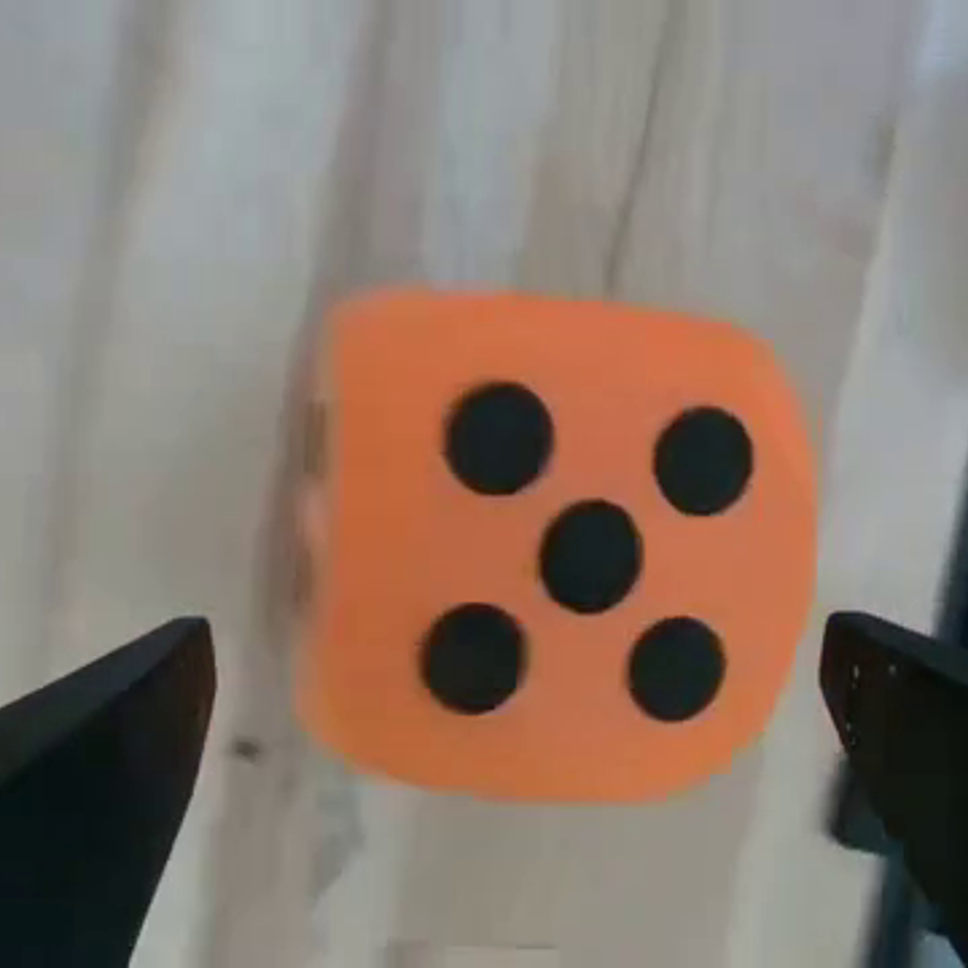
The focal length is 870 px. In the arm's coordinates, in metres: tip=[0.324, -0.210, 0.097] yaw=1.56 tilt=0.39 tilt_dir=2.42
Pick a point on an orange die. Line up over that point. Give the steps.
Orange die: pixel (557, 584)
Spot straight below the gripper: (479, 621)
Offset right in the image ~ 0.011 m
Offset up in the image ~ 0.006 m
Image right, in the arm's axes = (cos(yaw), sin(yaw)) = (cos(1.56), sin(1.56)) = (0.011, 1.000)
Image up, in the arm's axes = (-sin(yaw), cos(yaw)) = (-1.000, 0.011)
Move = offset right * image right + offset up * image up = 0.011 * (0.011, 1.000) + 0.006 * (-1.000, 0.011) = (-0.006, 0.011) m
New position = tip + move = (0.324, -0.210) + (-0.006, 0.011) = (0.318, -0.199) m
Length of the move = sqrt((-0.006)**2 + 0.011**2) = 0.013 m
Lined up already (within 0.02 m)? 0.013 < 0.02, so yes
